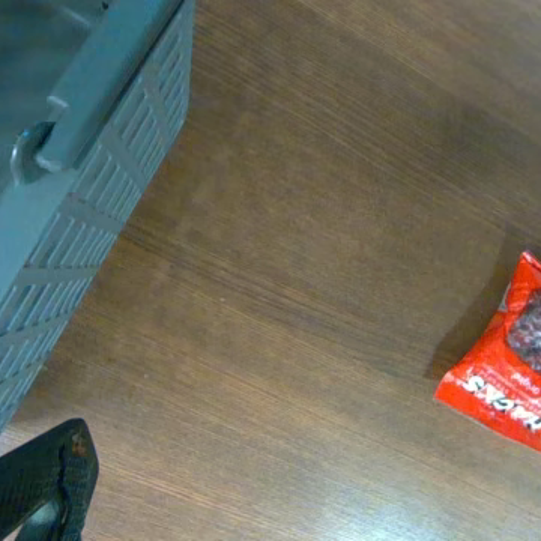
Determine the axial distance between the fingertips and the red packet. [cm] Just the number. 28.5
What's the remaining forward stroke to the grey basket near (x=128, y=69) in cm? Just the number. 10.1
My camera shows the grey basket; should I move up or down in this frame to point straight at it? up
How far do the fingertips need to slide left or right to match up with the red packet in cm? right: 15.3
